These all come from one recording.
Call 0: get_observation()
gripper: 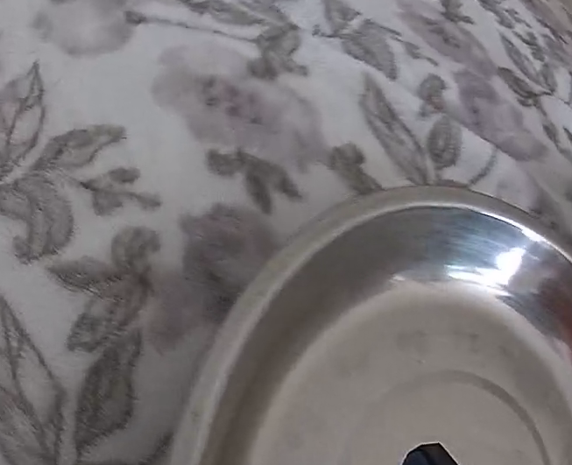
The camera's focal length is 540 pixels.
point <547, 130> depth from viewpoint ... 313 mm
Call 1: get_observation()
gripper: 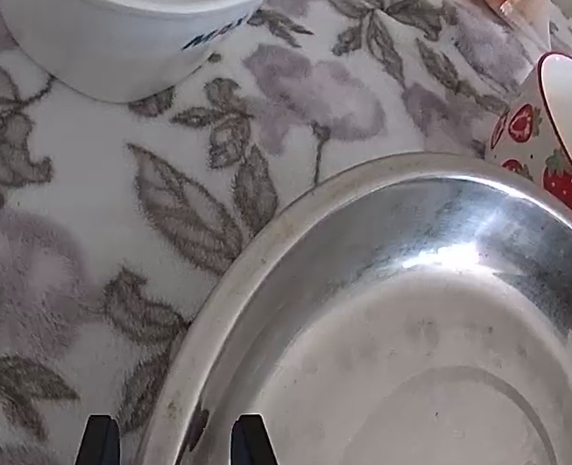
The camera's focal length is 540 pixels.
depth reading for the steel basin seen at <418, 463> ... 156 mm
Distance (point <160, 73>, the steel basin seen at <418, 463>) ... 154 mm
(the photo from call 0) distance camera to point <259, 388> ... 160 mm
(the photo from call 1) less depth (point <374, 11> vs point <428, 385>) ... point <428, 385>
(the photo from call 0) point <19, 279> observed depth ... 152 mm
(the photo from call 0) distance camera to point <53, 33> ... 207 mm
